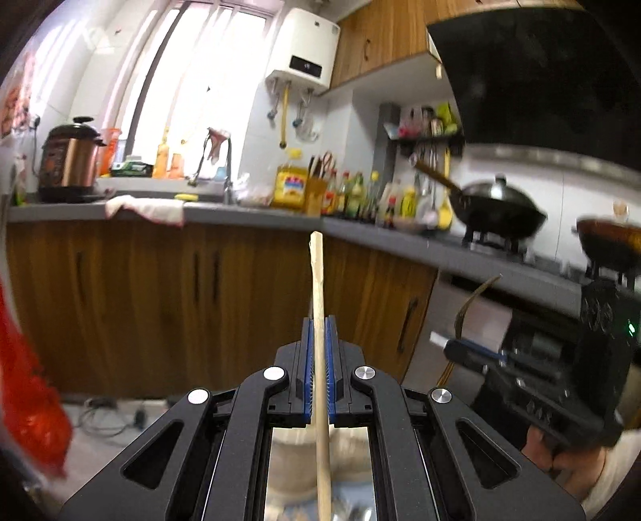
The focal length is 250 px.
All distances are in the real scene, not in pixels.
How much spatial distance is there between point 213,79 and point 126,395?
1610mm

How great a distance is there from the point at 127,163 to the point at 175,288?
0.801m

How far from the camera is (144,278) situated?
0.598 m

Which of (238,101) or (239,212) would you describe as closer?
(239,212)

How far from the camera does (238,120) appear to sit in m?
1.136

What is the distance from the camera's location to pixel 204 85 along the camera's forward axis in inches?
39.82

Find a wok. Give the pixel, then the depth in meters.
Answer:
(498, 208), 0.526 meters

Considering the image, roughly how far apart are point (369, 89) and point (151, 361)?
62.38 inches

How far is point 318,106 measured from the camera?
4.165 ft

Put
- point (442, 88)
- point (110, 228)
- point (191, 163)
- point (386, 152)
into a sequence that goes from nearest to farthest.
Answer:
point (110, 228)
point (442, 88)
point (191, 163)
point (386, 152)

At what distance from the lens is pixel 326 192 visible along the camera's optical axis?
3.822ft

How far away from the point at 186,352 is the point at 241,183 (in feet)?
2.596

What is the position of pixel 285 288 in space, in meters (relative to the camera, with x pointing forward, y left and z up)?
(0.874, 0.127, -0.083)

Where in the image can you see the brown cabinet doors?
(160, 304)

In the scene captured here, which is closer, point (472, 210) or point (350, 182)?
point (472, 210)

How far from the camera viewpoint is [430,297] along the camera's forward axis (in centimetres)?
51.8

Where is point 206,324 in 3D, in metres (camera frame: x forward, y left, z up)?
(0.743, 0.378, -0.196)

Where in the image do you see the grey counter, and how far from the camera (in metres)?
(248, 214), 0.706 metres

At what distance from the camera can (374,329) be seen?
2.194 ft

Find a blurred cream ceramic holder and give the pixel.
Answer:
[296, 461]

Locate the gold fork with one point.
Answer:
[460,322]

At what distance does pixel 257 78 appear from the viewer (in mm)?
1061
